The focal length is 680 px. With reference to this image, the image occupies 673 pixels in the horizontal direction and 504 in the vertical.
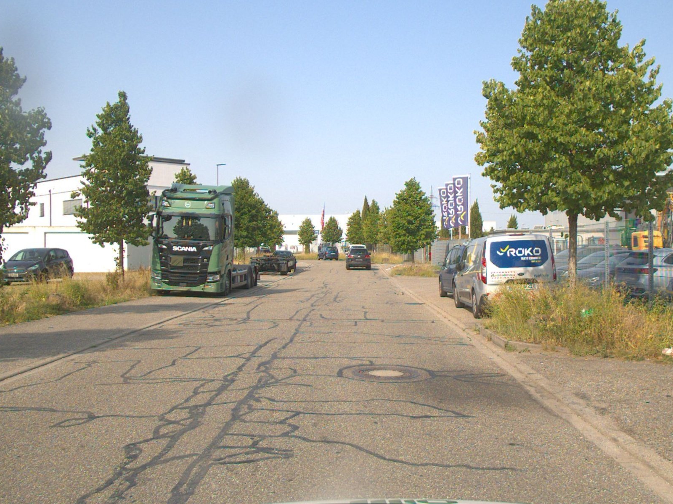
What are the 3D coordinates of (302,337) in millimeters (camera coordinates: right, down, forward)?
(-592, 1419, 11935)

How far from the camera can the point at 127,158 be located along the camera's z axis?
22.7 metres

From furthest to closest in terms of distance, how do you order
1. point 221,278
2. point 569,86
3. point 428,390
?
point 221,278, point 569,86, point 428,390

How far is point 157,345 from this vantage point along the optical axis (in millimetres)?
11395

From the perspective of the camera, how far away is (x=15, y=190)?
15.3 meters

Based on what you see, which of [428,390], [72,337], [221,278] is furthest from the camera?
[221,278]

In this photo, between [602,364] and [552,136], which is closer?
[602,364]

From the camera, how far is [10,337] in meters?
12.4

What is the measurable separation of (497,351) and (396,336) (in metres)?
2.31

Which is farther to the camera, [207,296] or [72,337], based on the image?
[207,296]

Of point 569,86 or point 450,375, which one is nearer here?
point 450,375

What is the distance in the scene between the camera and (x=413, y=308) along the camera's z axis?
18.3 metres

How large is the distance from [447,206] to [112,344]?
37.4 m

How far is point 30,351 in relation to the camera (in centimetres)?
1064

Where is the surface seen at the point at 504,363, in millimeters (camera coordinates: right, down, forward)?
(2299, 1454, 9234)

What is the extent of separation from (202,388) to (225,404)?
0.84 m

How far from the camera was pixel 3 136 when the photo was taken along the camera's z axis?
14.4 meters

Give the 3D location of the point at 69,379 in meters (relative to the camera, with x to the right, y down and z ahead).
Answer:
(-3.26, 1.49, 8.47)

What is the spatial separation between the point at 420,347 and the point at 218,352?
10.3ft

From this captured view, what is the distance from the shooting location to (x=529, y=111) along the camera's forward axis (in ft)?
33.6

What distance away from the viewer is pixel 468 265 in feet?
47.6

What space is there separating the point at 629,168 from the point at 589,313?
2584 millimetres

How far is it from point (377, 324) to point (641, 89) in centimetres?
666
